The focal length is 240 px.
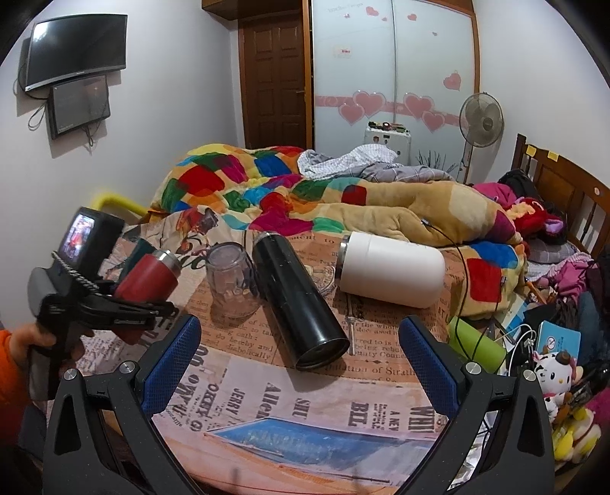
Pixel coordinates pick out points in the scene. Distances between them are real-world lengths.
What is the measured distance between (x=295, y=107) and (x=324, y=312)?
8.679 feet

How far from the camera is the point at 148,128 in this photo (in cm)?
125.2

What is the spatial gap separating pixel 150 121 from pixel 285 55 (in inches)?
66.17

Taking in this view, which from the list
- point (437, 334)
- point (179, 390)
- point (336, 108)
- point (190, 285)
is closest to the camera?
point (179, 390)

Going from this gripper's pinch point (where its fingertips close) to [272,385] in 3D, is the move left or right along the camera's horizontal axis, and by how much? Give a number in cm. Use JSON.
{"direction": "left", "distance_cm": 2.9}

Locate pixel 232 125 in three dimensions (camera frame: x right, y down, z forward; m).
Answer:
(-0.780, -1.509, 2.450)

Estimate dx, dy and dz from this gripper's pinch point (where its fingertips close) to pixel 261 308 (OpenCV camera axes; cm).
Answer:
(-5.0, 4.1, 18.3)

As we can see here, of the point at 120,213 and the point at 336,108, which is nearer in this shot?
the point at 120,213

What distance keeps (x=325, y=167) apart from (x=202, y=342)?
872mm

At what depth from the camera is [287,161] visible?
1.000 m

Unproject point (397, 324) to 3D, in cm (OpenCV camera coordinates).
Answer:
(12.9, 9.4, 27.5)

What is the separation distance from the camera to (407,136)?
1.429 metres

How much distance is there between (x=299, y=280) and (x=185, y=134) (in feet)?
6.586

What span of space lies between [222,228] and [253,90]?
2.495m

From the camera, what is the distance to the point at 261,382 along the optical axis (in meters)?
0.229

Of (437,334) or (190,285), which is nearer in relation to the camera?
(437,334)

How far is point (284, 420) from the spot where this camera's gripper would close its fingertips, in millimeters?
150

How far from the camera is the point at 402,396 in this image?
0.659 feet

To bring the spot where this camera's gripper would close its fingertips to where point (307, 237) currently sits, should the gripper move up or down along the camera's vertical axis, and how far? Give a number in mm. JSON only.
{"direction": "up", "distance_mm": 70}

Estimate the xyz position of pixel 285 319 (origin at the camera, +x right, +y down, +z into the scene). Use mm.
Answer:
(-12, 70, 239)

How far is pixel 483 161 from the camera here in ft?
4.580

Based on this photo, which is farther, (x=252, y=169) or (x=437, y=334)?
(x=252, y=169)

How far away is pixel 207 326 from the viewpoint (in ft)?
0.951

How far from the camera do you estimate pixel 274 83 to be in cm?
215.7

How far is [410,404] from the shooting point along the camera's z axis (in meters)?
0.191

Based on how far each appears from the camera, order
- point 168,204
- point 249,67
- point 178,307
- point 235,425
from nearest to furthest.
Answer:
point 235,425 → point 178,307 → point 168,204 → point 249,67

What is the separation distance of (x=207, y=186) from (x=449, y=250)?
29.39 inches
